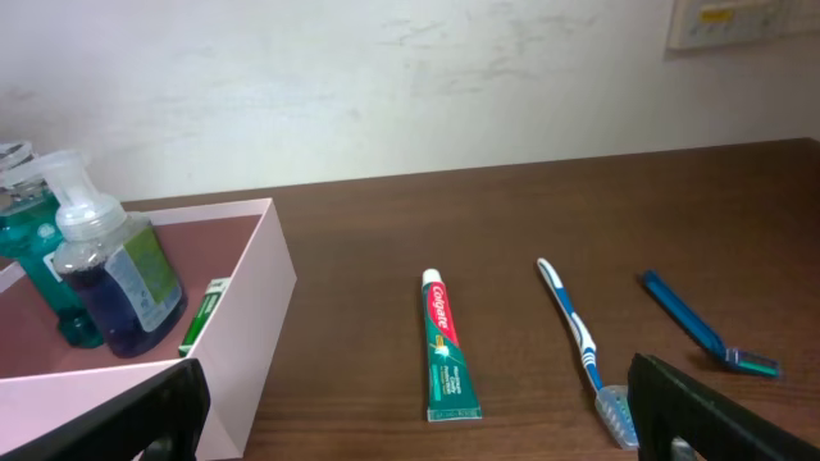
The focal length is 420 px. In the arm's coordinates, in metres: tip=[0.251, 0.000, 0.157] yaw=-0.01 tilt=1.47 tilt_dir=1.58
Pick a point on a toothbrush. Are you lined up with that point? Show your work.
Toothbrush: at (613, 404)
Spot straight below the gripper: below the image
Gap right in the image ≈ 0.045 m
Gap up in the image ≈ -0.006 m (as if seen from straight overhead; perspective puts the point's pixel above the landing spot)
Image right, in the arm's axes = (cos(yaw), sin(yaw)) = (cos(-0.01), sin(-0.01)) = (1.000, -0.010)
Image up, in the arm's axes = (-sin(yaw), cos(yaw)) = (0.010, 1.000)
Move = gap right · image right + gap up · image up = 0.045 · (1.000, -0.010) + (-0.006) · (0.010, 1.000) = (0.045, -0.006) m
Target = tip + move = (0.251, 0.000) + (0.045, -0.006) = (0.296, -0.006) m
Distance to move = √(0.045² + (-0.006)²) = 0.045 m
Lined up (within 0.02 m)? 0.045 ≥ 0.02, so no
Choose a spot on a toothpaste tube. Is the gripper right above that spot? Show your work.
Toothpaste tube: at (454, 402)
Spot straight below the gripper: below the image
Gap right in the image ≈ 0.014 m
Gap up in the image ≈ 0.113 m
Image right, in the arm's axes = (cos(yaw), sin(yaw)) = (cos(-0.01), sin(-0.01)) = (1.000, -0.010)
Image up, in the arm's axes = (-sin(yaw), cos(yaw)) = (0.010, 1.000)
Move = gap right · image right + gap up · image up = 0.014 · (1.000, -0.010) + 0.113 · (0.010, 1.000) = (0.015, 0.113) m
Target = tip + move = (0.251, 0.000) + (0.015, 0.113) = (0.266, 0.113) m
Distance to move = √(0.015² + 0.113²) = 0.114 m
Lined up (within 0.02 m)? 0.114 ≥ 0.02, so no
